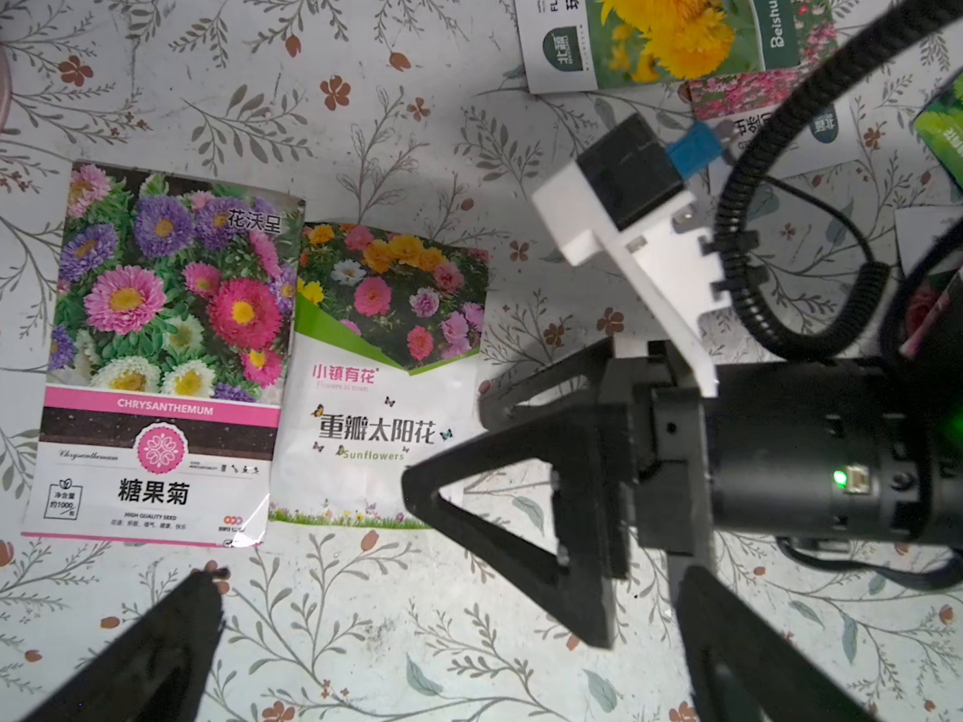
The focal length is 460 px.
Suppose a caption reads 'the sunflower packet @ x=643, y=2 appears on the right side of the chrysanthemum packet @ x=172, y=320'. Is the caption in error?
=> no
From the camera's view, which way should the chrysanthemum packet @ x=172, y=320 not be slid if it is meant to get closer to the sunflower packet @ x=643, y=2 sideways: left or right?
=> left
